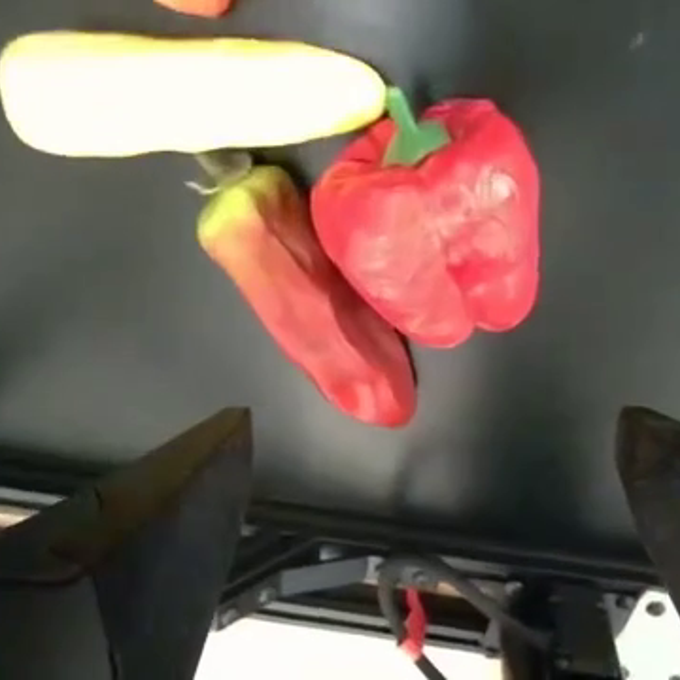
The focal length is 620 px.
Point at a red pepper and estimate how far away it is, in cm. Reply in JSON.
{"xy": [425, 191], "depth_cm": 17.2}
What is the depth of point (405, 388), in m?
0.249
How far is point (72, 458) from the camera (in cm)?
30.8
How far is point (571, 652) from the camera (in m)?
0.266
